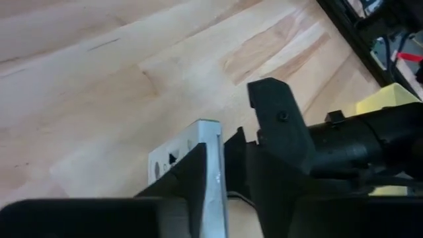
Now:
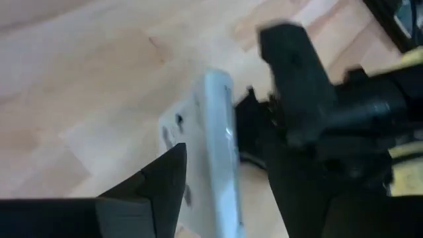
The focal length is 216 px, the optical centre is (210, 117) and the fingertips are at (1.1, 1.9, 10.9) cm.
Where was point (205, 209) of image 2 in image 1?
out of view
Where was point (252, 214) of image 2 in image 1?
out of view
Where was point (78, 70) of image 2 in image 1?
[73, 103]
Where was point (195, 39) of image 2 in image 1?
[188, 73]
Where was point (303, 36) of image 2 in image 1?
[286, 90]
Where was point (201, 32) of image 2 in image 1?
[193, 66]
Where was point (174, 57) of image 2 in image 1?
[167, 90]
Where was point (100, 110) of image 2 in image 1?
[91, 143]
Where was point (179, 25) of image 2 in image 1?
[172, 59]
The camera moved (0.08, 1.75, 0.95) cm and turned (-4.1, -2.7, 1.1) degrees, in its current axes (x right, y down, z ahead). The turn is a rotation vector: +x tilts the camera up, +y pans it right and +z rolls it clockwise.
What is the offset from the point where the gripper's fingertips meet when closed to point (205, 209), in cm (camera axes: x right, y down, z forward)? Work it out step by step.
In image 1: out of view, so can't triangulate
Depth ≈ 12.7 cm
Right of the camera = (x − centre x) × depth ÷ focal length = (205 − 210) × 12.7 ÷ 216 = -0.3 cm
Down from the camera = (y − centre y) × depth ÷ focal length = (209 − 117) × 12.7 ÷ 216 = 5.4 cm
From the fingertips = (right, down, depth) − fingertips = (-0.3, 5.4, 12.7) − (1.1, 1.9, 10.9) = (-1.4, 3.5, 1.8) cm
Between the fingers? no
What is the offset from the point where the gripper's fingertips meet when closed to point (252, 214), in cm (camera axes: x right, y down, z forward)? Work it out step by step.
In image 1: out of view, so can't triangulate
Depth ≈ 22.4 cm
Right of the camera = (x − centre x) × depth ÷ focal length = (252 − 210) × 22.4 ÷ 216 = 4.4 cm
Down from the camera = (y − centre y) × depth ÷ focal length = (214 − 117) × 22.4 ÷ 216 = 10.1 cm
From the fingertips = (right, down, depth) − fingertips = (4.4, 10.1, 22.4) − (1.1, 1.9, 10.9) = (3.3, 8.2, 11.5) cm
Between the fingers? no
